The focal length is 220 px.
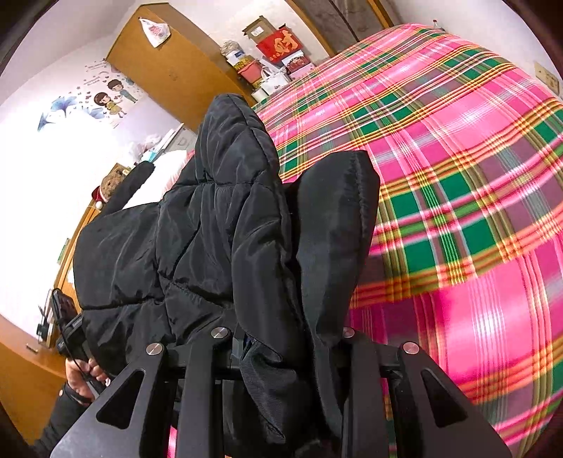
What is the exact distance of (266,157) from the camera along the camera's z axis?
10.6 cm

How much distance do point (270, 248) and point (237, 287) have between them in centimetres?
2.0

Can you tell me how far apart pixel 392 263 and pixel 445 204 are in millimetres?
103

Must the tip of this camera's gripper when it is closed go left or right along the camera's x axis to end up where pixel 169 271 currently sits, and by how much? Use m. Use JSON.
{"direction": "left", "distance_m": 0.087}

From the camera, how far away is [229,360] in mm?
69

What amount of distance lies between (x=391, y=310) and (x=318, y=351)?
0.182 m

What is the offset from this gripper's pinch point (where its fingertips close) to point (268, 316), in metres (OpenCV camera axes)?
(-0.005, -0.009, -0.058)

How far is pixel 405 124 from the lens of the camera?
298 millimetres

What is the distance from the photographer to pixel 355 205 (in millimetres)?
87

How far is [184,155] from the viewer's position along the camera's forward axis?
3.429ft

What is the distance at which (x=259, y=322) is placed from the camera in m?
0.071

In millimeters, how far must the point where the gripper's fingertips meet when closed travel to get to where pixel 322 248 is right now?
60

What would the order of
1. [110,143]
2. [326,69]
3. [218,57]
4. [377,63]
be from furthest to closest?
[218,57] → [110,143] → [326,69] → [377,63]

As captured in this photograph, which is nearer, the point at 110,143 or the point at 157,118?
the point at 110,143

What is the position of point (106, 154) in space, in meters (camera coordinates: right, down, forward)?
(-1.477, -0.695, 1.292)

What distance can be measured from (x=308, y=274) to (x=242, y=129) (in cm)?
9.1

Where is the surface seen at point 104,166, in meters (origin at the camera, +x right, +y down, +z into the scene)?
(-1.440, -0.576, 1.266)

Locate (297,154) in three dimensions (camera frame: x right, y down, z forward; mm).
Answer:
(39, -187, 469)

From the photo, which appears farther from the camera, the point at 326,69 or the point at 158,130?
the point at 158,130

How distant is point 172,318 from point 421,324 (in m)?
0.232

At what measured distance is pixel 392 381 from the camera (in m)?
0.059

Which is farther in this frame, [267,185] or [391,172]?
[391,172]

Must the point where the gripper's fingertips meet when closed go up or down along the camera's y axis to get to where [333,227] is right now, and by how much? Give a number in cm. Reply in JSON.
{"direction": "up", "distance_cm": 4.0}

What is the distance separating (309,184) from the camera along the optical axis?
0.335 feet

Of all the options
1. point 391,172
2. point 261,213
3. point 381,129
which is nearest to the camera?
point 261,213

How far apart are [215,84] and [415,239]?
90.81 inches

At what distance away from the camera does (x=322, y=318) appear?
0.072 metres
